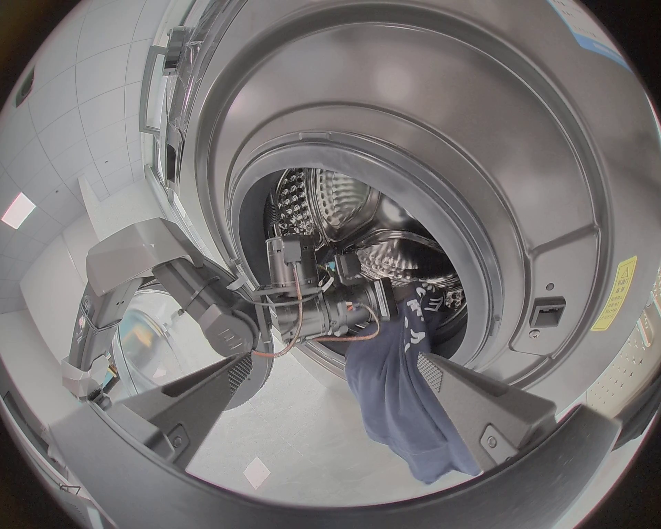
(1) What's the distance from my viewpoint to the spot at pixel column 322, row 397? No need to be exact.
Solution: roughly 53 cm
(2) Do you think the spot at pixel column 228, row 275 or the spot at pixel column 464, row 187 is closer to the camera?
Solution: the spot at pixel column 464, row 187
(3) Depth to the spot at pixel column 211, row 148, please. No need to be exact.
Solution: roughly 15 cm
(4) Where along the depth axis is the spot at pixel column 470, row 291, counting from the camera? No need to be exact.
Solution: roughly 9 cm
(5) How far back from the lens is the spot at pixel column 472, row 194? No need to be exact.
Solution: roughly 7 cm
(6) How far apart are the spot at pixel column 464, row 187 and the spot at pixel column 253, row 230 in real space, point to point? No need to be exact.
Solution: roughly 25 cm
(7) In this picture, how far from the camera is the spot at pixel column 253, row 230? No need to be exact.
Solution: roughly 24 cm
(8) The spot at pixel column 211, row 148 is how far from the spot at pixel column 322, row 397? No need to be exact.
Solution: roughly 71 cm
